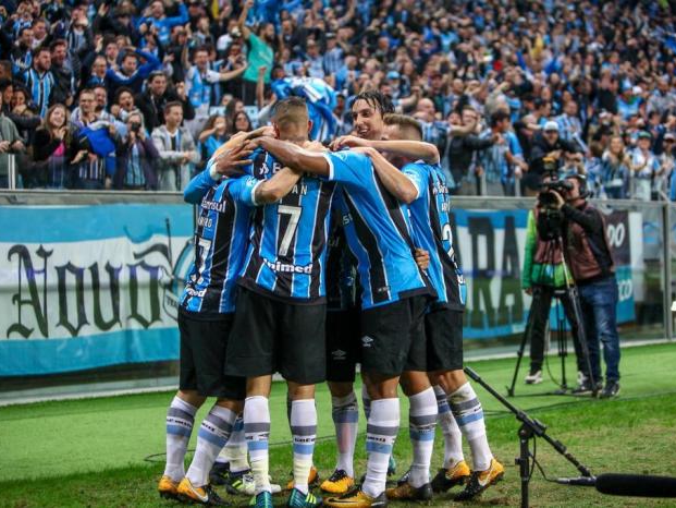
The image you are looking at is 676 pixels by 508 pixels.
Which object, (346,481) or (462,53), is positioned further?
(462,53)

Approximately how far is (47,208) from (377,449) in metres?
6.05

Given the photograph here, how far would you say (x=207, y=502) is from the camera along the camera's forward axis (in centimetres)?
612

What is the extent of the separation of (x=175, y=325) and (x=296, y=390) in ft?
19.9

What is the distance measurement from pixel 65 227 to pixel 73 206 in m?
0.23

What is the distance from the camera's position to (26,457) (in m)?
8.07

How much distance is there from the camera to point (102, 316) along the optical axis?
1127 cm

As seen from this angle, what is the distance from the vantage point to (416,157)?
648 centimetres

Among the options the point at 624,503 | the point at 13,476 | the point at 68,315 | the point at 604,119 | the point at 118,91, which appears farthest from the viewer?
the point at 604,119

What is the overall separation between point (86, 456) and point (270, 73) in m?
11.0

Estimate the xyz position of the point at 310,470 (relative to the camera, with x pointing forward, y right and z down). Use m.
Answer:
(6.46, -0.16, 1.28)

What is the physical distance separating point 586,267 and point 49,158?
5586 mm

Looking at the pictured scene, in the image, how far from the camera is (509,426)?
28.9 ft

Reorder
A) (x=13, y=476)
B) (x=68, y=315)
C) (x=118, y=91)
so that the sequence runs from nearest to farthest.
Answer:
(x=13, y=476), (x=68, y=315), (x=118, y=91)

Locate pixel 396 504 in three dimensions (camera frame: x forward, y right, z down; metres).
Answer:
(6.25, 0.34, 1.43)

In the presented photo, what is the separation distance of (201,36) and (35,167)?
7.23m

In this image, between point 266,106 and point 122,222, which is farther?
point 266,106

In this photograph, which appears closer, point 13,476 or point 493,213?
point 13,476

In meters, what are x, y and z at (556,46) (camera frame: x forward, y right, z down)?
(28.43, 5.69, -5.39)

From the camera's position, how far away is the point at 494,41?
26123 mm

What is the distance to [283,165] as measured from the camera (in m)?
5.97

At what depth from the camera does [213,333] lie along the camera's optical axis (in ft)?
20.4

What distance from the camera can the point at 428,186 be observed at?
664cm
